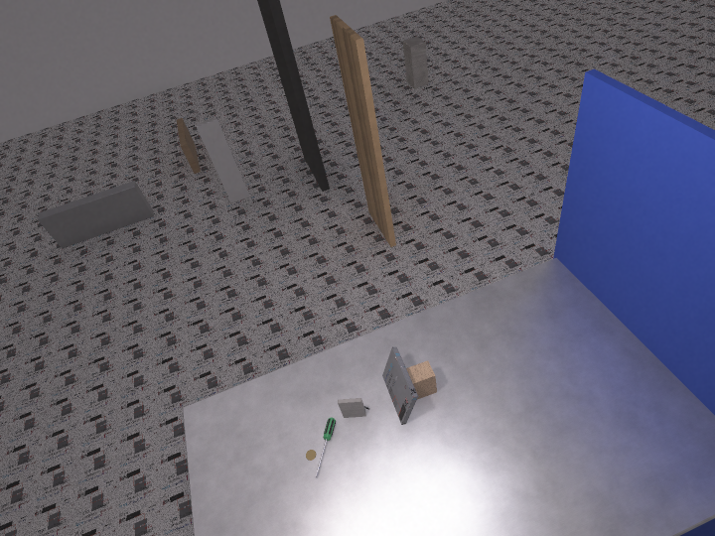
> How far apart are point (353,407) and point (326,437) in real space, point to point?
0.085 meters
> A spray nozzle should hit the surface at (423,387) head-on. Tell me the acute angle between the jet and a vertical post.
90°
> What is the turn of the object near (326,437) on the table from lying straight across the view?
77°
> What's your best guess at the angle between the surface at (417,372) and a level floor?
0°
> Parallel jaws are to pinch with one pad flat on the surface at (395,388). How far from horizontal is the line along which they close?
21°
